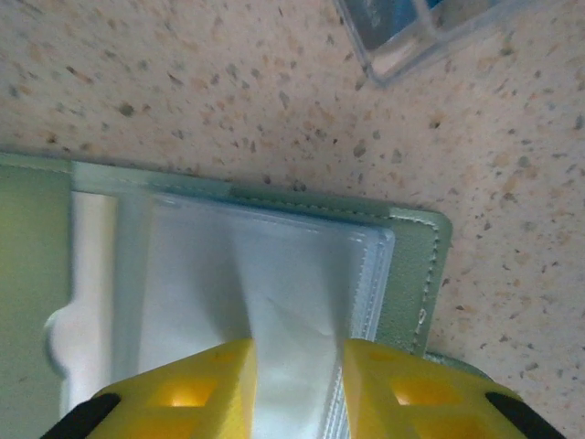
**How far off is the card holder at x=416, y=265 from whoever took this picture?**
9.9 cm

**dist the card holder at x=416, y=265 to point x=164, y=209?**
7.0 cm

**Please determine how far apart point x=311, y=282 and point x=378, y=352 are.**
2.5 cm

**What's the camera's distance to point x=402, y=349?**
10.3 cm

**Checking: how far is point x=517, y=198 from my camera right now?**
9.5 cm

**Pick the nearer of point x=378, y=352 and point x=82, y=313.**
point x=378, y=352

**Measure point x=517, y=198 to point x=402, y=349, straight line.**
5.2 cm

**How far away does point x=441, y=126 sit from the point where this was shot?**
9.2 cm

